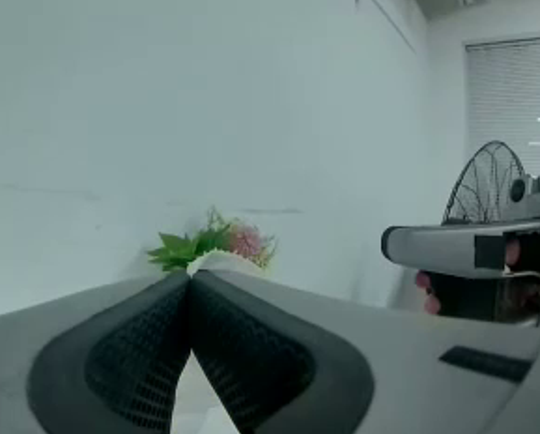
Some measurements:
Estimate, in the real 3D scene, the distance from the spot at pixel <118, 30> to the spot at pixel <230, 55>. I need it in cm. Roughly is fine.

31 cm

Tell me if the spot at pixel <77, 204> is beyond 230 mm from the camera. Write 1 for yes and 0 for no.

1

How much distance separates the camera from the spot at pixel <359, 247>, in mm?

1447 mm

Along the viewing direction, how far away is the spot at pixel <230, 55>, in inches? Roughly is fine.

25 in

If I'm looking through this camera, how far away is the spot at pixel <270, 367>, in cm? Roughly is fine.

8 cm

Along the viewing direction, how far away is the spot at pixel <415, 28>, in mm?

1790 mm

